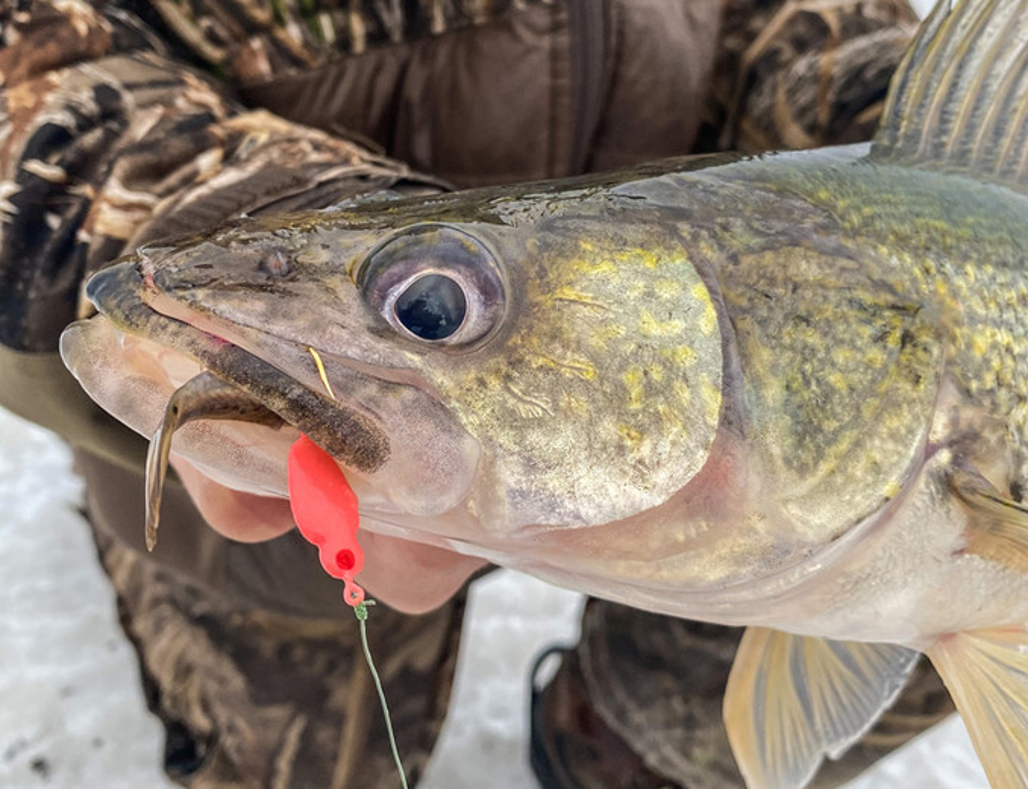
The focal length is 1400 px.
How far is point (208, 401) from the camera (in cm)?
21.9
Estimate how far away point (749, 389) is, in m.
0.246
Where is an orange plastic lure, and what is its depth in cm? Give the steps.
Location: (326, 513)
Opposite edges: (300, 434), (357, 604)
Size in pixels = sqrt((357 - 300)**2 + (604 - 434)**2) = 179 px
True size ~ 2.9 cm
Distance = focal length * true size / size in pixels = 1400 * 2.9 / 179 = 22.7 cm
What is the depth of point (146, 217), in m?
0.318
